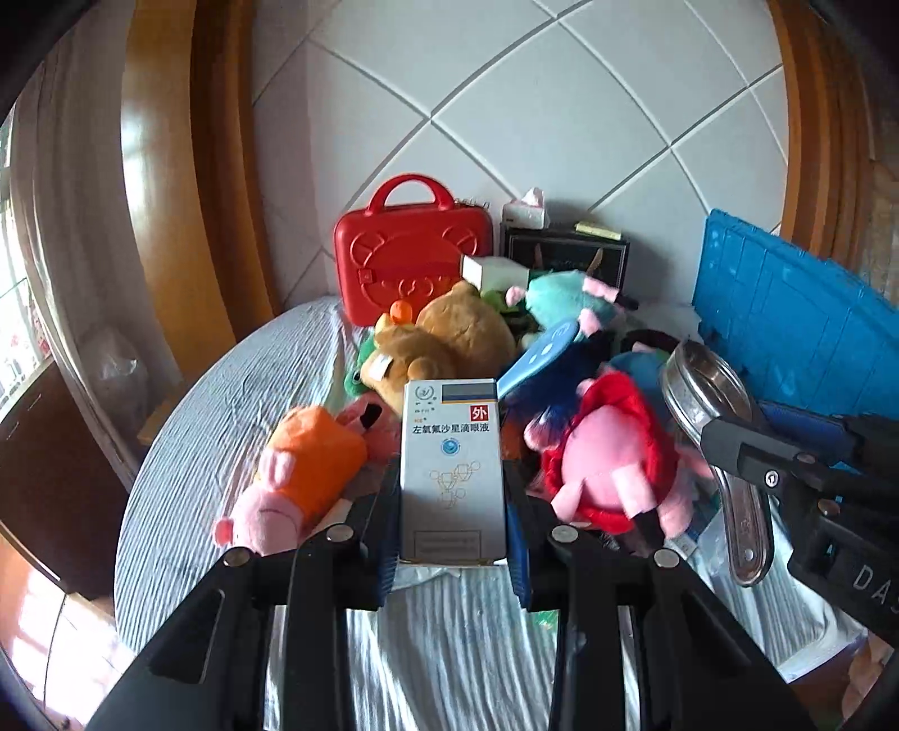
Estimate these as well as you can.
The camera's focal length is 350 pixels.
Let me know the depth of the white eye-drop box @ 450,463. Give it in cm. Answer in a sentence.
I'd say 10.3 cm.
Is the white eye-drop box @ 450,463's width bigger than 2 cm? Answer yes or no.
yes
